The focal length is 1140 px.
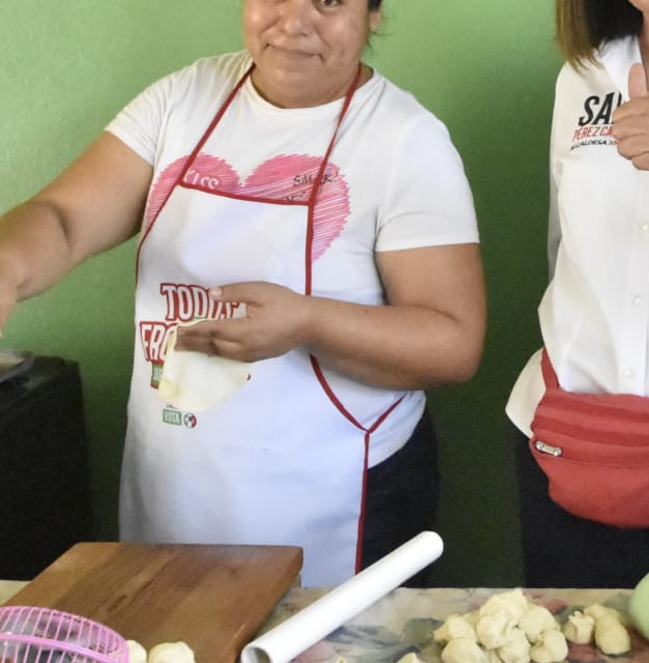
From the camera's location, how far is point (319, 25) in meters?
1.45

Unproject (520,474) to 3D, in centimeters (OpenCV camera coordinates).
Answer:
(26, 19, 153)

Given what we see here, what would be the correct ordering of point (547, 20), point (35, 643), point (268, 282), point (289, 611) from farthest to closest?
point (547, 20) > point (268, 282) > point (289, 611) > point (35, 643)

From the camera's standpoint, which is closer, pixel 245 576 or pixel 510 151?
pixel 245 576

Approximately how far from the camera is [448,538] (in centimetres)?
193

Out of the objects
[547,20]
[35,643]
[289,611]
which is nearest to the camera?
[35,643]

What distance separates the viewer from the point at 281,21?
146 cm

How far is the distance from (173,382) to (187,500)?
0.16 metres

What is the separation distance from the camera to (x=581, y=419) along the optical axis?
133cm

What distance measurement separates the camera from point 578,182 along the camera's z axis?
141 centimetres

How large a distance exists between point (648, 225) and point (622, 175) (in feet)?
0.24

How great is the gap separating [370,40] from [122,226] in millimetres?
491

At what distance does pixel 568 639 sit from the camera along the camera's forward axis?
1.04m

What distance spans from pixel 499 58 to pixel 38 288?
80cm

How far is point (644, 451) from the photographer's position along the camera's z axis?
1.27 meters

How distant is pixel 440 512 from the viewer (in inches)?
76.0

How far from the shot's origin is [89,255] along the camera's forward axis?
1580 millimetres

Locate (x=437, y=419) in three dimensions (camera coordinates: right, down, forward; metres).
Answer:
(0.19, 0.15, 1.90)

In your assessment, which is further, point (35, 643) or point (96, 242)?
point (96, 242)

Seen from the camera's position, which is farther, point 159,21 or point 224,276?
point 159,21

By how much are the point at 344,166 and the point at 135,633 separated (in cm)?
69

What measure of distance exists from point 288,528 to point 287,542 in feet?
0.06

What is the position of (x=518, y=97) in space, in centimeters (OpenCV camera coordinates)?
(31, -37, 178)
